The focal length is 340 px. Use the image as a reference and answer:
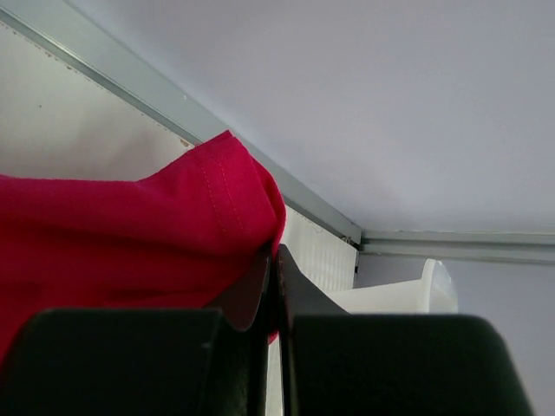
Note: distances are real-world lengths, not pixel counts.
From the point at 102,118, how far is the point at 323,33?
0.101 metres

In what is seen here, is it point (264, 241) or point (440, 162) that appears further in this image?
point (440, 162)

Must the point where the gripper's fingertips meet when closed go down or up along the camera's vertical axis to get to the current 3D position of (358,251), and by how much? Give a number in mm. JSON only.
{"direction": "down", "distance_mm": 42}

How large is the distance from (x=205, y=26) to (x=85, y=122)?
6.6 centimetres

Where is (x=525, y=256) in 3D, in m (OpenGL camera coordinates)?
(0.275, -0.054, -0.374)

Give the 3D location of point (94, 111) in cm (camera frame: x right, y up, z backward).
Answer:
(-7.8, 4.1, -14.3)

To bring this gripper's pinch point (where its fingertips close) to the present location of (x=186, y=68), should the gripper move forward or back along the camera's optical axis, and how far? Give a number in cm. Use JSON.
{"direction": "forward", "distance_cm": 3.1}

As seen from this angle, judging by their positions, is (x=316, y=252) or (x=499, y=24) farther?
(x=316, y=252)

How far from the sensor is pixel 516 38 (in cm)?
13.0

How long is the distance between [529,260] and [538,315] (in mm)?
60

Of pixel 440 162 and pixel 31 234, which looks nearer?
pixel 31 234

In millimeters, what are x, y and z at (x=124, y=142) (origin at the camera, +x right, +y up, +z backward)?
(-70, 30, -154)

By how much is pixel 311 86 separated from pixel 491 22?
0.082 m

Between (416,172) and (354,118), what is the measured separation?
0.090m

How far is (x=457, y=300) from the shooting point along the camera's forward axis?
40.9 centimetres

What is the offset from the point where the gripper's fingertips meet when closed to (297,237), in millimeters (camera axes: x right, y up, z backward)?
(18, -7, -134)

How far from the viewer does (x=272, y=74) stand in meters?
0.174

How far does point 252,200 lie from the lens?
0.466ft

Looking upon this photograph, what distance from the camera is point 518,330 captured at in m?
0.374

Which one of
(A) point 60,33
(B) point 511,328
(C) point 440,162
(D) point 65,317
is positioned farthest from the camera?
(B) point 511,328

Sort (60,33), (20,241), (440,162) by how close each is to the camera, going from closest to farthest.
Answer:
(20,241), (60,33), (440,162)

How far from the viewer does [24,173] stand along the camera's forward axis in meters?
0.121

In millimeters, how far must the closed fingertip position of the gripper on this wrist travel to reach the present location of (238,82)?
96

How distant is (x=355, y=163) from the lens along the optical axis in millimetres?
264

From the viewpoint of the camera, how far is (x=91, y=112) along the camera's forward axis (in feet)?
0.465

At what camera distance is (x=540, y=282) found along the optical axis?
374 millimetres

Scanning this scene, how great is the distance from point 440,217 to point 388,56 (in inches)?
10.32
